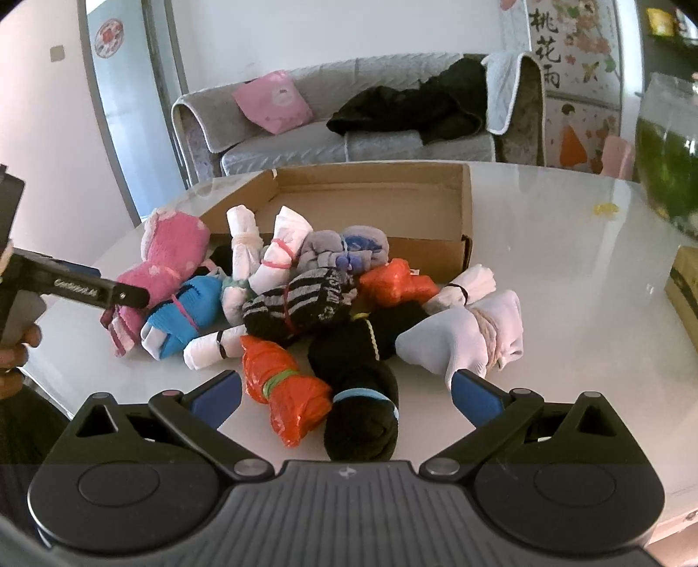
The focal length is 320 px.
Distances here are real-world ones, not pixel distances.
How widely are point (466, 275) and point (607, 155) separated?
54.60 inches

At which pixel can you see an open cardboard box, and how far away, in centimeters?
(380, 196), 45.1 centimeters

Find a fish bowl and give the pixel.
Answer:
(668, 166)

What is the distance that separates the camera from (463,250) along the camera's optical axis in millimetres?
258

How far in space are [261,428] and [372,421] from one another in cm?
9.1

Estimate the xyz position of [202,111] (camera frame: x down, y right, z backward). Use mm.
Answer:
(-842, -660, -1187)

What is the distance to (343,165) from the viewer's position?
47.9 centimetres

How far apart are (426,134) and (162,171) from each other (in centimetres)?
189.6

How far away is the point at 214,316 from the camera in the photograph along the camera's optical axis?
0.258 meters

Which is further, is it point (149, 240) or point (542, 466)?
point (149, 240)

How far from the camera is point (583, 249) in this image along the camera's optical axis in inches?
11.90

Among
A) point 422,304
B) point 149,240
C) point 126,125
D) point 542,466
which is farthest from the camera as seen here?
point 126,125

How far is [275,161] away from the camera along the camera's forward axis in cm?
127.5

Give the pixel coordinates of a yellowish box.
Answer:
[685,284]

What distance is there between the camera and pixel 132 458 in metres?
0.051

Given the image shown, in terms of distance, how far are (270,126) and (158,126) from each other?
40.76 inches

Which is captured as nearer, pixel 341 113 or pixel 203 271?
pixel 203 271

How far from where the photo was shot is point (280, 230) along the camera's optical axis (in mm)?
242

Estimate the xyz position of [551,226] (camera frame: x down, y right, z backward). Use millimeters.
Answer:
(-91, 260, -350)

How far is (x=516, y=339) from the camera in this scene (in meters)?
0.189
